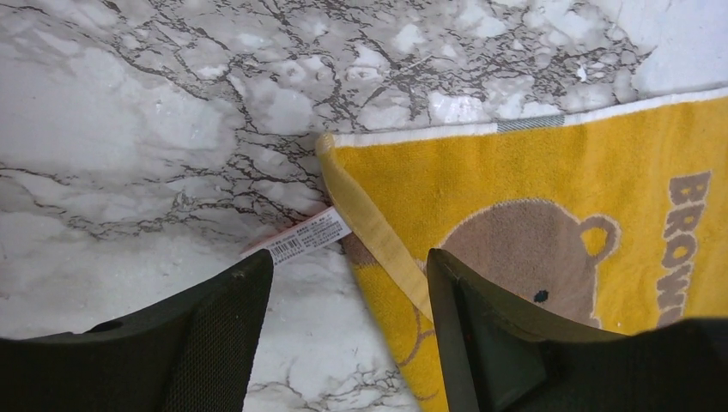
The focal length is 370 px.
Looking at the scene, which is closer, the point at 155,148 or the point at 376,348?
the point at 155,148

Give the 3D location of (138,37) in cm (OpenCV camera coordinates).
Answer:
(-9.1, -6.9, 14.7)

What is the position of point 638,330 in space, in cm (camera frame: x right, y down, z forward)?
(21.4, 9.5, 29.1)

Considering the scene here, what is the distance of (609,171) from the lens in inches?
9.49

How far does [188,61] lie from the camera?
0.154m

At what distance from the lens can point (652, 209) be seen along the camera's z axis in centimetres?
26.3

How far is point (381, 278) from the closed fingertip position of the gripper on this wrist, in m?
0.056

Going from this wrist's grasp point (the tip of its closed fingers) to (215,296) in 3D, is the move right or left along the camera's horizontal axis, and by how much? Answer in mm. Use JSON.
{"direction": "left", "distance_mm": 31}

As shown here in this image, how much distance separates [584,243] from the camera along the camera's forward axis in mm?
252

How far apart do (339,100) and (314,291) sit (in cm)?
9.9

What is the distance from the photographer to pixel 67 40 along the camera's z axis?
14.0 cm

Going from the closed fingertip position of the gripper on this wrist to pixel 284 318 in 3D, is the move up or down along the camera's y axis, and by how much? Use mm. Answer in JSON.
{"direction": "down", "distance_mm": 39}

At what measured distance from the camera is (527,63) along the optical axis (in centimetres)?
20.3

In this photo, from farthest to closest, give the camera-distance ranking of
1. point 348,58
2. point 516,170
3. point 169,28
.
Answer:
point 516,170
point 348,58
point 169,28

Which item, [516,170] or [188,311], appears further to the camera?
[516,170]

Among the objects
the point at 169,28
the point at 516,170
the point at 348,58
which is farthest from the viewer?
the point at 516,170

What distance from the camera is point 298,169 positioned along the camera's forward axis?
0.591 feet

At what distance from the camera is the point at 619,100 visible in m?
0.231

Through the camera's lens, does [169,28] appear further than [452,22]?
No

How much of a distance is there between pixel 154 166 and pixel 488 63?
171 millimetres

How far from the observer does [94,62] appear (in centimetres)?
14.4

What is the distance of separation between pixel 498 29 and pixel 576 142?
3.40 inches

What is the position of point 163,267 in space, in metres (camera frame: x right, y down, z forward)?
(-0.095, 0.026, 0.172)

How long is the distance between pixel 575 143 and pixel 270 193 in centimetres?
18.4

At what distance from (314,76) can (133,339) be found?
0.139m

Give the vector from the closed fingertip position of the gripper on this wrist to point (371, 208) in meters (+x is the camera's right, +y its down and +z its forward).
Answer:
(0.009, -0.020, 0.040)

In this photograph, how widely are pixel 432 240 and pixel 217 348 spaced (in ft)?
0.465
